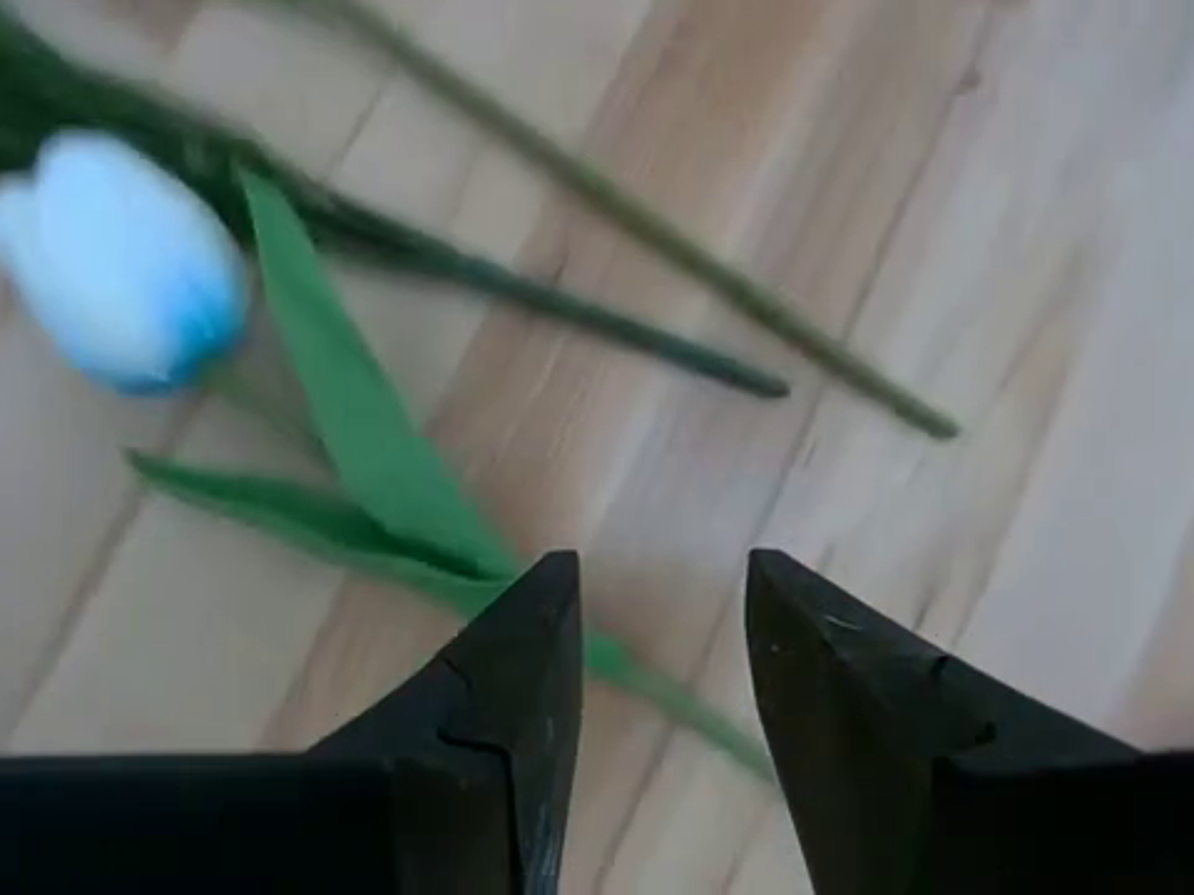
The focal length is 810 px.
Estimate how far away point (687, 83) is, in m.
0.19
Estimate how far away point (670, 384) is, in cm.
18.2
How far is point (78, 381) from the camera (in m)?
0.17
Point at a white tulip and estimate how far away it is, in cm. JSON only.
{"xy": [115, 252], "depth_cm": 14.2}
